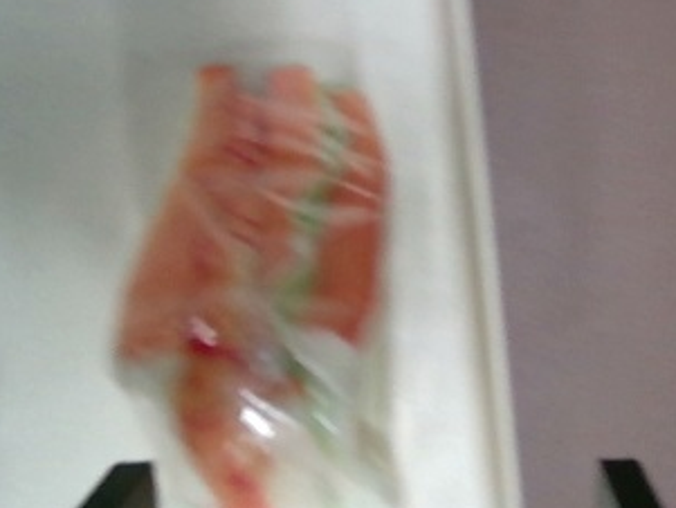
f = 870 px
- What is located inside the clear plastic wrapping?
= Orange-red pieces with a strip of green between them are inside the clear plastic wrapping.
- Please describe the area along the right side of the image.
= The area along the right side is a plain, mauve-grey expanse with no distinct objects on it apart from a dark gripper tip near the bottom.
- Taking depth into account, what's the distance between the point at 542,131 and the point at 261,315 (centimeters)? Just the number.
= 10.0
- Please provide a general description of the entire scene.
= The blurry image shows an orange-red and green item in shiny, transparent plastic, lying on a white surface with a straight edge. A plain mauve-grey area is visible to the right of that edge. Two dark gripper tips appear near the bottom corners of the view.
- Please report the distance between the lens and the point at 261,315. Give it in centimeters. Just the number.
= 21.2
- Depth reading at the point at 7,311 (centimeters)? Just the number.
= 24.8
